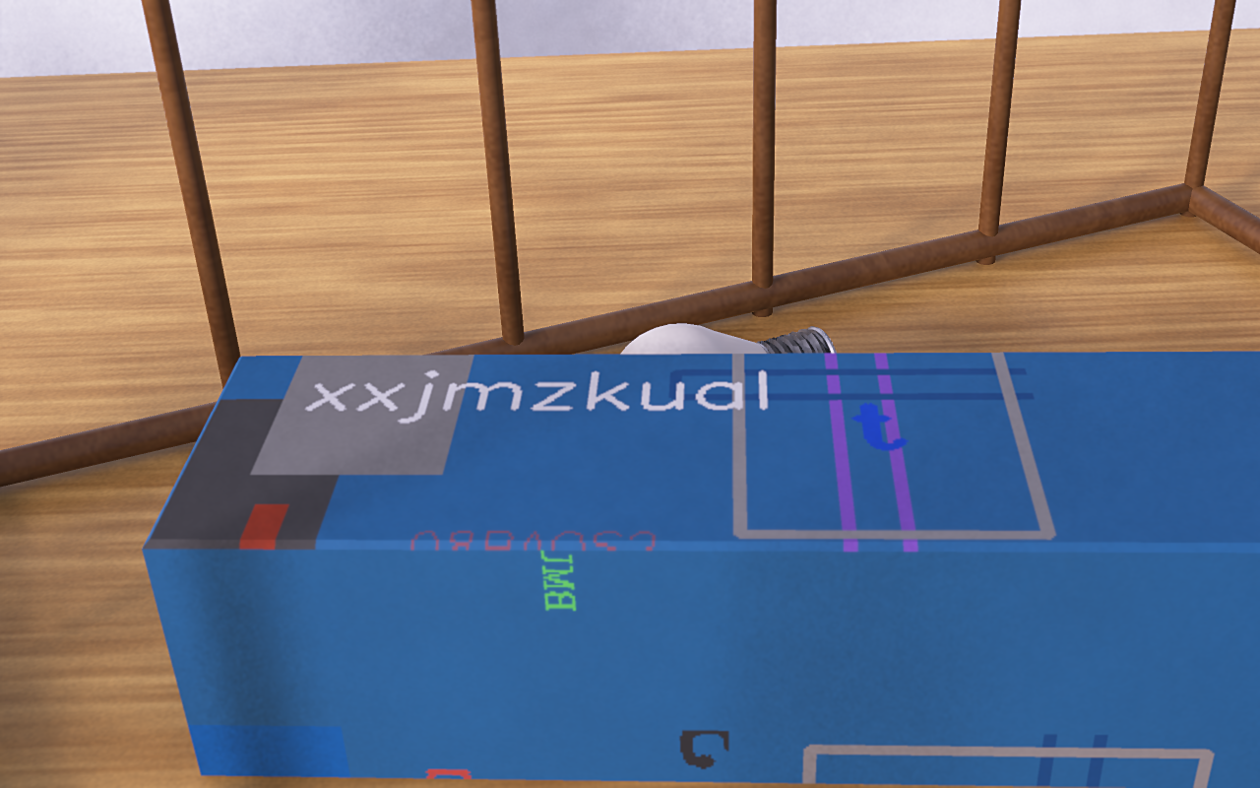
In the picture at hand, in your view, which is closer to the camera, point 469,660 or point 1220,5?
point 469,660

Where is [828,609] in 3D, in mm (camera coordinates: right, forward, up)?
(23, 182, -25)

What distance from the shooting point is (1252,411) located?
0.197m

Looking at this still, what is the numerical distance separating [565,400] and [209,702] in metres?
0.059

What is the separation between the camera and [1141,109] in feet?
1.241

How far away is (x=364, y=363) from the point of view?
8.44 inches

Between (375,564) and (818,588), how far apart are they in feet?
0.170

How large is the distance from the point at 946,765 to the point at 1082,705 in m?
0.019

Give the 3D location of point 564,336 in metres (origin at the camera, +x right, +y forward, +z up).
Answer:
(-0.012, 0.284, 0.011)

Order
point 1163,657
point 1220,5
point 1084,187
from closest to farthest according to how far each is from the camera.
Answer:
point 1163,657 → point 1220,5 → point 1084,187

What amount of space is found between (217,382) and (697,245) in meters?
0.103

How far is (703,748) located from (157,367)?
0.481 feet

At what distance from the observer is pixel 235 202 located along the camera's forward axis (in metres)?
0.353

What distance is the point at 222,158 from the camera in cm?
37.4

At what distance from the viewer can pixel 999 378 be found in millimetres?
205

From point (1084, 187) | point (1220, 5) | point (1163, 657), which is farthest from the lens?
point (1084, 187)

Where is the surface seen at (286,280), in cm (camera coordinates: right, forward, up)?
(-7.1, 32.0, 2.3)

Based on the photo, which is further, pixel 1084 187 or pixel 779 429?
pixel 1084 187

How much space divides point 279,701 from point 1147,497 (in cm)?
10.9

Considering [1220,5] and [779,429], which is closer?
[779,429]

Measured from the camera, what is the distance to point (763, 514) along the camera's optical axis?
18.2 cm

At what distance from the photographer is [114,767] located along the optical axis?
0.205 metres

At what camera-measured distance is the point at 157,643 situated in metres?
0.226
